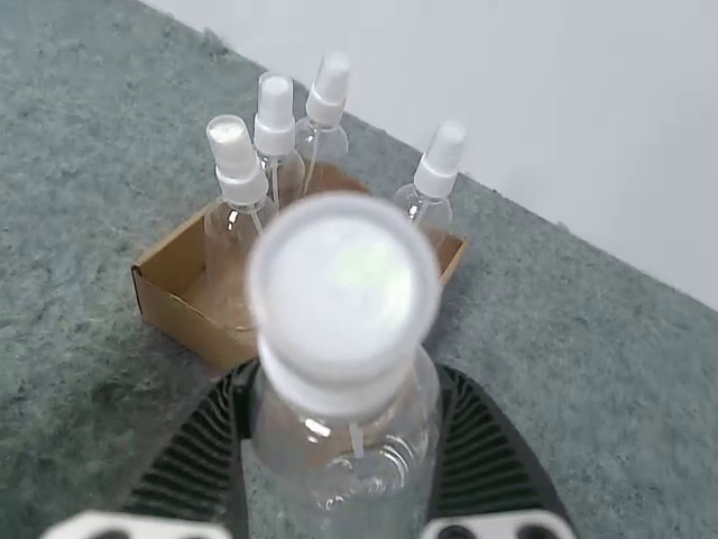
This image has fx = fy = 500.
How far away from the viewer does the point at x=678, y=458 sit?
Close to 34.4 cm.
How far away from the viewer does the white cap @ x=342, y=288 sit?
Close to 7.0 cm.
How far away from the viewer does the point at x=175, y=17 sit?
Close to 55.3 cm.
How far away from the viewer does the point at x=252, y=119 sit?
Close to 47.7 cm.
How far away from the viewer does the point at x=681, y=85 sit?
Close to 35.6 cm.
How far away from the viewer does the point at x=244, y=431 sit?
Close to 11.3 cm.
